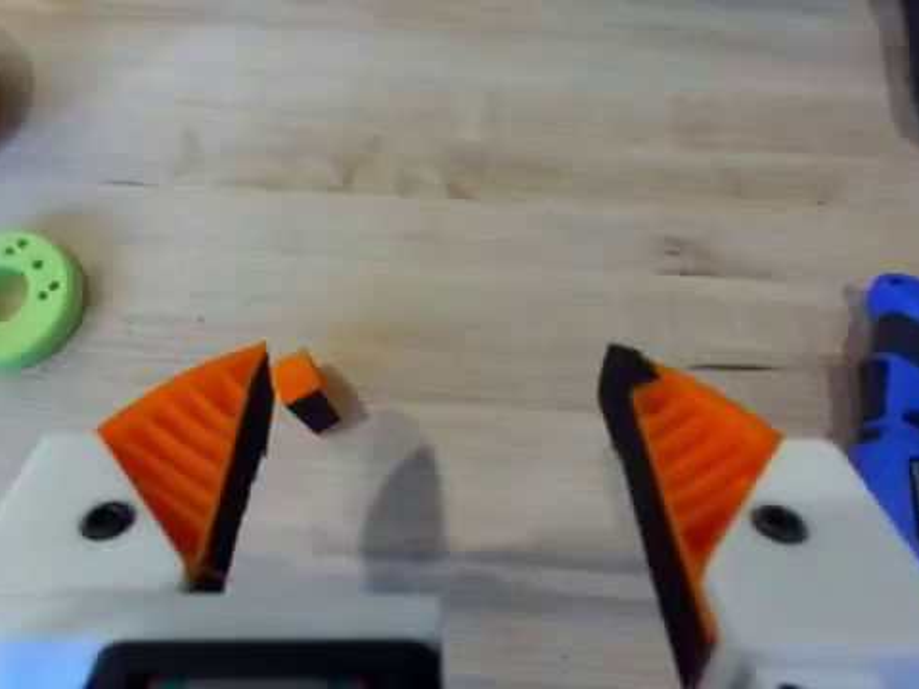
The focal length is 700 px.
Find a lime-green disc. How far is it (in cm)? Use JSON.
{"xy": [4, 307], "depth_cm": 43.9}
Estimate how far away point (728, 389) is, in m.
0.417
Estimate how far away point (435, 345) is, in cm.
42.9
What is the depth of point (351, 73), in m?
0.491
